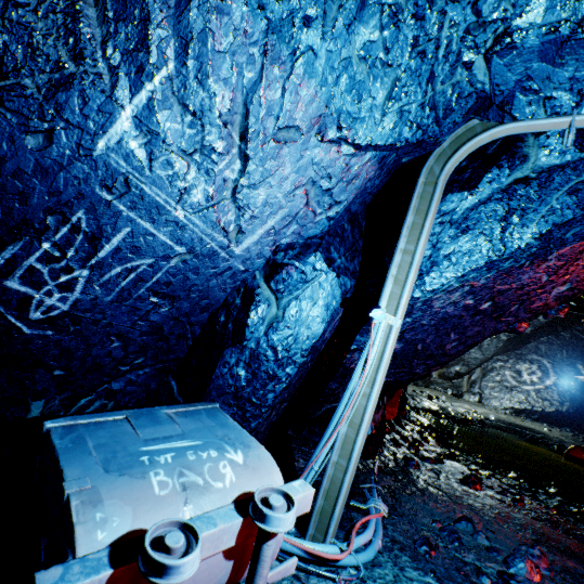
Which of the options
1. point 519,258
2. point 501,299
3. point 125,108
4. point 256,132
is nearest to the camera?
point 125,108

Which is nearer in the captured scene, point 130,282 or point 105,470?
point 105,470

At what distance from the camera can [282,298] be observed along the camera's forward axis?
10.1 feet

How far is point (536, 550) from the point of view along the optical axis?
11.5ft

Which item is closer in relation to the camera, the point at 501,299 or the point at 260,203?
the point at 260,203

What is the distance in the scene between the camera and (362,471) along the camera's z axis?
4.77 m

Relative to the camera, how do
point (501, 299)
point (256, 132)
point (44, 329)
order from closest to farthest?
point (256, 132)
point (44, 329)
point (501, 299)

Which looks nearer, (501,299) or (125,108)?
(125,108)

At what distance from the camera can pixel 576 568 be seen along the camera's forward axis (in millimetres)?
3621

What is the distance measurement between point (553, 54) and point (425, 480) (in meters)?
5.08

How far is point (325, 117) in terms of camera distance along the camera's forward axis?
2.43 meters

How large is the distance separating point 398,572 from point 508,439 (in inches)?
411

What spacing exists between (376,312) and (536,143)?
183cm

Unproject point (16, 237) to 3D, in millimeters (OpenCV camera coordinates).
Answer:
(-1657, -327, 2043)

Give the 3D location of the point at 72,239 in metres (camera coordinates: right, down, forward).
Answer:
(-1.42, -0.34, 2.19)

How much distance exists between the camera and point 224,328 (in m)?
3.08

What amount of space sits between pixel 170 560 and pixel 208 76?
2.44 meters

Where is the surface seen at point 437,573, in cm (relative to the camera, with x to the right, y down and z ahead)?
(119, 232, 289)

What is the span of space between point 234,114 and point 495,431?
13.4m

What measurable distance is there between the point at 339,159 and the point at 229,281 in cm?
134

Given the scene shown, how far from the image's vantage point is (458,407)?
13.9 metres

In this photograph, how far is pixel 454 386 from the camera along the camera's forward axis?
1744 cm

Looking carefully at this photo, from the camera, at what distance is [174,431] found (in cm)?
255
